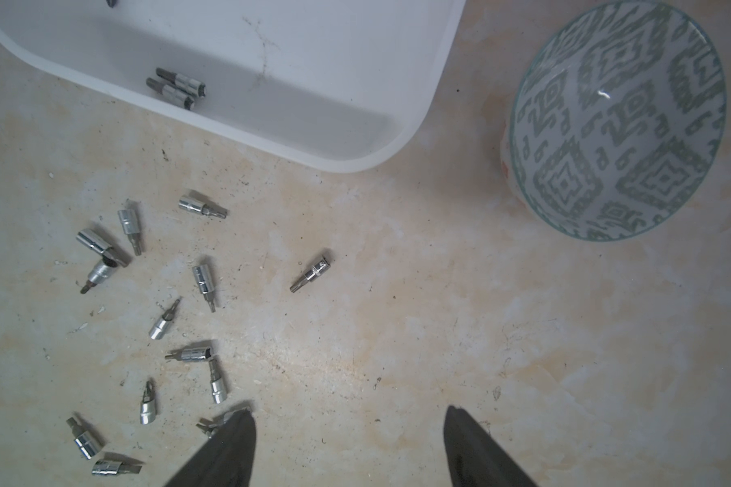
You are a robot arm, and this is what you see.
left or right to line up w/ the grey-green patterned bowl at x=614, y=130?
right
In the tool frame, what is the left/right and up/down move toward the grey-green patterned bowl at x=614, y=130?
right: 18.0 cm and up: 7.7 cm
